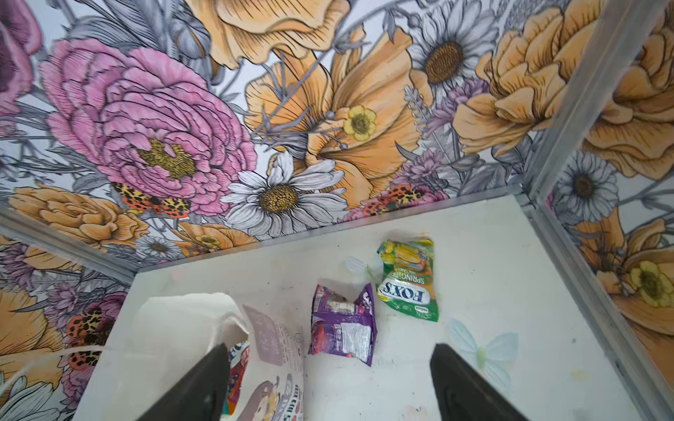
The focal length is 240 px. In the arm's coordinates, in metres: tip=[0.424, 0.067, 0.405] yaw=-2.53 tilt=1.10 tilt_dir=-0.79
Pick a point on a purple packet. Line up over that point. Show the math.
Purple packet: at (342, 320)
Where the gripper would land: (399, 388)
Error right in the picture ~ -0.085 m
Error up in the picture ~ 0.101 m
Picture right, in the arm's axes = (cos(yaw), sin(yaw)) = (cos(-2.53), sin(-2.53)) = (-0.819, -0.574)
Picture up, in the arm's axes = (-sin(yaw), cos(yaw)) = (0.574, -0.819)
Move = error right * picture right + error up * picture up = -0.085 * (-0.819, -0.574) + 0.101 * (0.574, -0.819) = (0.128, -0.034) m
New position = tip + move = (0.424, 0.067) + (0.128, -0.034) = (0.552, 0.033) m
Distance to move = sqrt(0.128**2 + (-0.034)**2) = 0.132 m
Already lined up (within 0.02 m)? 0.132 >= 0.02, so no
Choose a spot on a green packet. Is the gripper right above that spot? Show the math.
Green packet: at (405, 291)
Where the gripper would land: (399, 388)
Error right in the picture ~ 0.038 m
Error up in the picture ~ 0.141 m
Picture right, in the arm's axes = (cos(yaw), sin(yaw)) = (cos(-2.53), sin(-2.53)) = (-0.819, -0.574)
Picture up, in the arm's axes = (-sin(yaw), cos(yaw)) = (0.574, -0.819)
Move = error right * picture right + error up * picture up = 0.038 * (-0.819, -0.574) + 0.141 * (0.574, -0.819) = (0.050, -0.137) m
New position = tip + move = (0.424, 0.067) + (0.050, -0.137) = (0.474, -0.070) m
Distance to move = sqrt(0.050**2 + (-0.137)**2) = 0.146 m
Lined up (within 0.02 m)? 0.146 >= 0.02, so no
